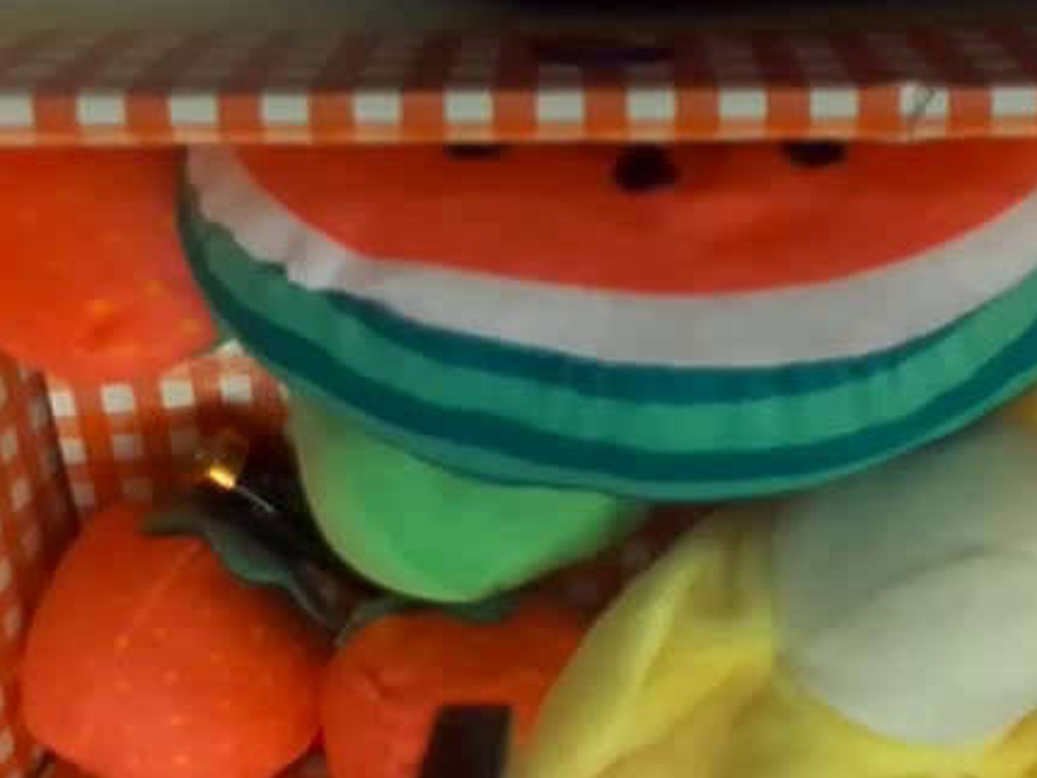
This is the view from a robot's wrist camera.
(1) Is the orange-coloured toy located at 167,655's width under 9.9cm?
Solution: Yes
